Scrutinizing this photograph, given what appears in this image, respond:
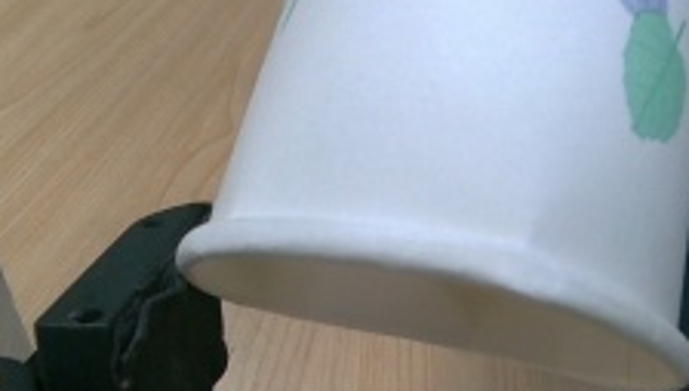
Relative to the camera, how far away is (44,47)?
38.4 cm

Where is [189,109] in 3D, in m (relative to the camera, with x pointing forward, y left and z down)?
(0.352, 0.079, -0.043)

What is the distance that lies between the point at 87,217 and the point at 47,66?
0.413 feet

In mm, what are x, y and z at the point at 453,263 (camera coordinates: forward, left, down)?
(54, -9, 6)

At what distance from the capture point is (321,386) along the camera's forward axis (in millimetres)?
228

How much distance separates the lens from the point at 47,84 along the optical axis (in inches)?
14.00

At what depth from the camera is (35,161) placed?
307 millimetres

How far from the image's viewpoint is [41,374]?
7.0 cm

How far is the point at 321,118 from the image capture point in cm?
6.2

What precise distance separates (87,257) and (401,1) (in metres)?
0.232

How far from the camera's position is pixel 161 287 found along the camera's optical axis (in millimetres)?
79

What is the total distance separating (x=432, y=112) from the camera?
0.191 feet

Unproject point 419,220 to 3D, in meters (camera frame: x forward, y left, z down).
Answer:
(0.055, -0.006, 0.002)

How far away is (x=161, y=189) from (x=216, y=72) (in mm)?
104

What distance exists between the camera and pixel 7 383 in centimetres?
6.6

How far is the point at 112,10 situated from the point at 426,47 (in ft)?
1.334

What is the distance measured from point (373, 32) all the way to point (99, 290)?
41 millimetres

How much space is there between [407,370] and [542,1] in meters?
0.192
